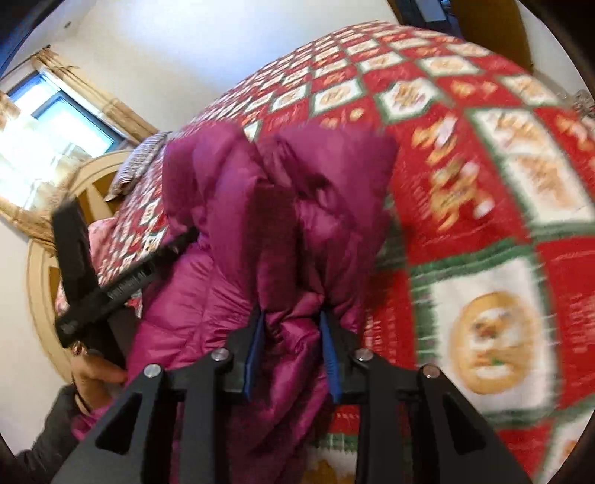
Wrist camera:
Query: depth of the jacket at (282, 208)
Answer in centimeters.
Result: Approx. 10 centimeters.
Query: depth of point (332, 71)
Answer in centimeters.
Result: Approx. 35 centimeters.
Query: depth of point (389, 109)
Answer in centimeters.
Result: Approx. 20 centimeters.
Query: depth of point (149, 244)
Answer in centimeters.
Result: Approx. 41 centimeters.
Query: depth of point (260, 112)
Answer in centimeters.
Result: Approx. 41 centimeters.
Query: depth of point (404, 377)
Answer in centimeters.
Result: Approx. 7 centimeters.
